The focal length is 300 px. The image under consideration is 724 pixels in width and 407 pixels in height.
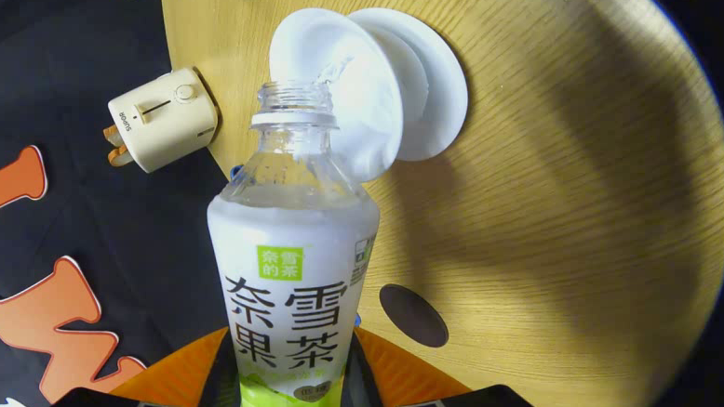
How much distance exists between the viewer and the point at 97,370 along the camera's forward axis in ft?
1.041

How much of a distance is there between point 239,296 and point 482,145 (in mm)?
159

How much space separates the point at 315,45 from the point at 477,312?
0.279 meters

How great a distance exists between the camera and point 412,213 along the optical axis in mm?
254

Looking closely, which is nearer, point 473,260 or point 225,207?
point 225,207

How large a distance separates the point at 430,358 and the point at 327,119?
0.418 metres

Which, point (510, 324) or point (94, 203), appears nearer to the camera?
point (510, 324)

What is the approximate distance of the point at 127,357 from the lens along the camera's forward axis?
1.218 ft

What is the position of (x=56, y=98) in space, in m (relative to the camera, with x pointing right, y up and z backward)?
(-0.779, 0.342, -0.421)

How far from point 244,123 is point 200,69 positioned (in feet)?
0.489

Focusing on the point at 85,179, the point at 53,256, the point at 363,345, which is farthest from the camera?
the point at 85,179

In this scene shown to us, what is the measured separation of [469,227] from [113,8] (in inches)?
38.63

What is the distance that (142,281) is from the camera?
17.82 inches

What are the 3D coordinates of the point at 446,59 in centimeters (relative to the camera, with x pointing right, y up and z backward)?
(4.7, 8.1, -13.0)

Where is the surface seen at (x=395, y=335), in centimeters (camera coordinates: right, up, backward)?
(6.3, -23.2, -42.5)

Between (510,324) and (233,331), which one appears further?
(510,324)

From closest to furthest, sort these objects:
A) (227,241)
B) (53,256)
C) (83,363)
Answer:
(227,241)
(83,363)
(53,256)

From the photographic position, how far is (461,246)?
9.16 inches

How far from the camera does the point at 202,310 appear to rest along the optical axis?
49.7 centimetres

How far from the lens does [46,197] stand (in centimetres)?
37.0

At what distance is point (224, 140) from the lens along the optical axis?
0.511 m

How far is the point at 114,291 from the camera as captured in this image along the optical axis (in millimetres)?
411

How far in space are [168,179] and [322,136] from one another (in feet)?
2.024
